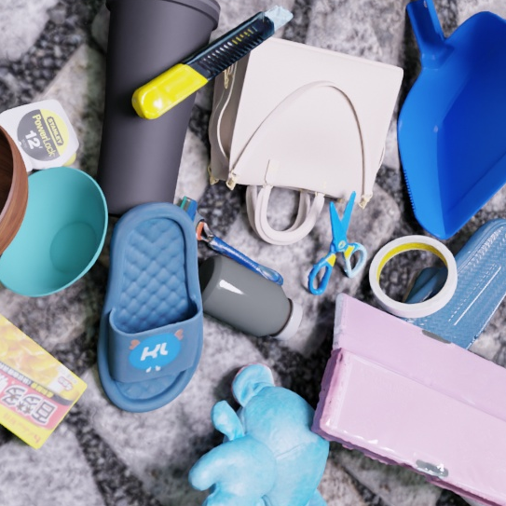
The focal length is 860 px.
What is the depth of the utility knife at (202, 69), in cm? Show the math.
Opposite edges: (135, 112), (288, 9)
Real span across the view ≈ 16.4 cm
Span in the image = √((288 − 135)² + (112 − 9)²) = 184 px
Depth = focal length × real span ÷ span in the image = 860 × 16.4 ÷ 184 = 76.7 cm
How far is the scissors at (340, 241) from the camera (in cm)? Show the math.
Opposite edges: (352, 192), (321, 294)
Real span across the view ≈ 11.2 cm
Span in the image = √((352 − 321)² + (294 − 192)²) = 107 px
Depth = focal length × real span ÷ span in the image = 860 × 11.2 ÷ 107 = 90.0 cm
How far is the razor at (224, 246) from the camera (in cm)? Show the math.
Opposite edges: (181, 199), (281, 285)
Real span across the view ≈ 13.6 cm
Span in the image = √((281 − 181)² + (285 − 199)²) = 132 px
Depth = focal length × real span ÷ span in the image = 860 × 13.6 ÷ 132 = 88.6 cm
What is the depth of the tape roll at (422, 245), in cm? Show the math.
Opposite edges: (368, 277), (457, 277)
Real span across the view ≈ 9.8 cm
Span in the image = 457 − 368 = 89 px
Depth = focal length × real span ÷ span in the image = 860 × 9.8 ÷ 89 = 94.7 cm
